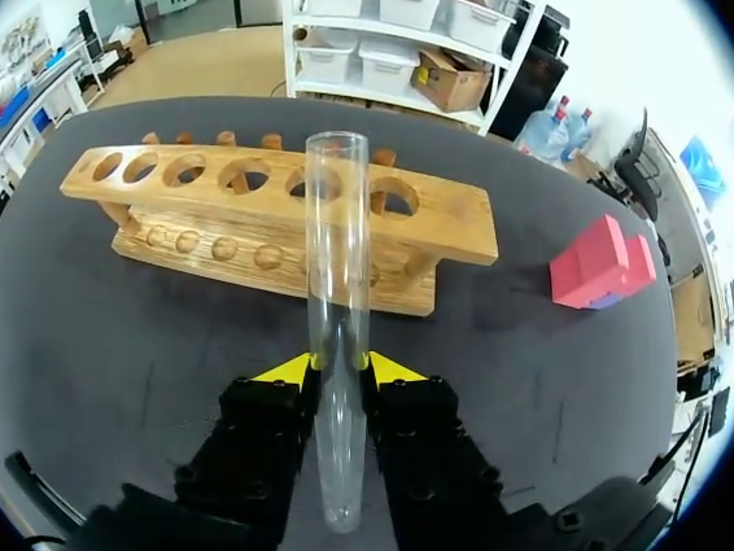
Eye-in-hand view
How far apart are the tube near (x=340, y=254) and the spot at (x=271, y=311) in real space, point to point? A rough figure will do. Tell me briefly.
9 cm or so.

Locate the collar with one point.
I can't see the collar here.

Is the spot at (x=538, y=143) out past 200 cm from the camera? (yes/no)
no

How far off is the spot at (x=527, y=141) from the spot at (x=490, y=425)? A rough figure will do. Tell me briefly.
Around 159 cm, point to point.

